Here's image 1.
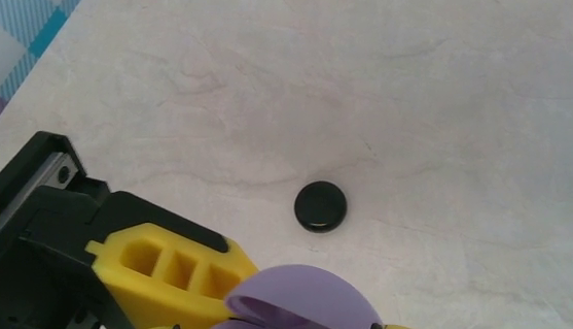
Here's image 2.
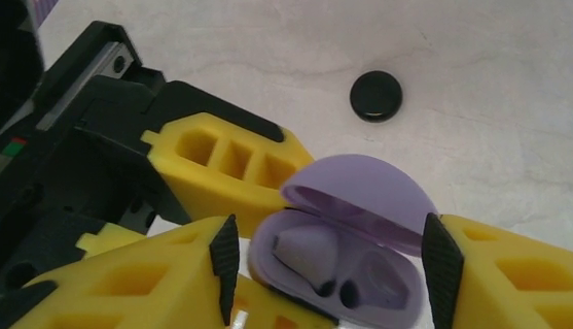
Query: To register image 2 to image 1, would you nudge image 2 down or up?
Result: Down
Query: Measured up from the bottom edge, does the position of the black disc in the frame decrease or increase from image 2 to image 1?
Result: Decrease
